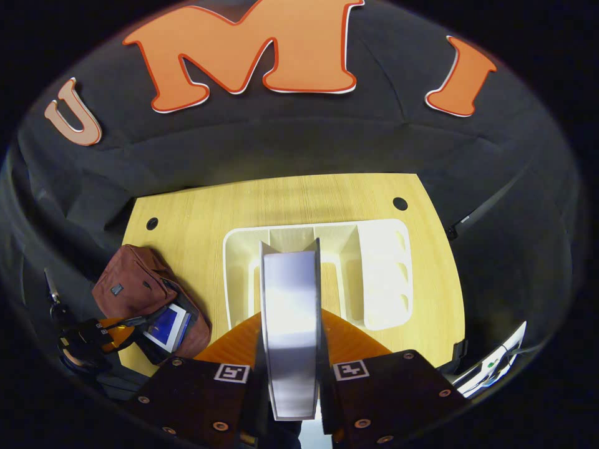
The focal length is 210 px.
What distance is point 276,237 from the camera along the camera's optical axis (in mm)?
383

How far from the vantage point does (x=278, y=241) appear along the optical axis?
15.46 inches

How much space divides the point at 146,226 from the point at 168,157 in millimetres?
342

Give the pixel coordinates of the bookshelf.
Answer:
(377, 275)

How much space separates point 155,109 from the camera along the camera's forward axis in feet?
0.798

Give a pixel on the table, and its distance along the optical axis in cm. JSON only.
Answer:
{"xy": [290, 199], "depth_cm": 62.1}

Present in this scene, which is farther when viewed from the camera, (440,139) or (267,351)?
(440,139)

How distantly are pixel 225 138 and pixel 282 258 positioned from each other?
389mm

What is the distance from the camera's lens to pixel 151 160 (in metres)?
0.395

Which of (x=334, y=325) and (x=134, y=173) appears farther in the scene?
(x=134, y=173)

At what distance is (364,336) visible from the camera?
9.3 cm

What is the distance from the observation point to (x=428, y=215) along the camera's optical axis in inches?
23.81

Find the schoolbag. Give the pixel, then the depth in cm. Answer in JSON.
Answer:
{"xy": [135, 286], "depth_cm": 38.1}

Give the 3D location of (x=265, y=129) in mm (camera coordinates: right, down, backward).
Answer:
(-68, -228, -371)

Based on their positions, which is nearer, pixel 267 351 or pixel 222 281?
pixel 267 351

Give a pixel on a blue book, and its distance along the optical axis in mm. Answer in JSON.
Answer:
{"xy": [169, 325], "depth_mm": 369}

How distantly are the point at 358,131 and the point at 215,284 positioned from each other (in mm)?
566

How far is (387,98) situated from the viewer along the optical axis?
11.04 inches

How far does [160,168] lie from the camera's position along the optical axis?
0.444m

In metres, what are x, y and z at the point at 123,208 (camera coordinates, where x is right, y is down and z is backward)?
(-0.696, -0.079, -0.558)

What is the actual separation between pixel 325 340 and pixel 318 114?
402mm
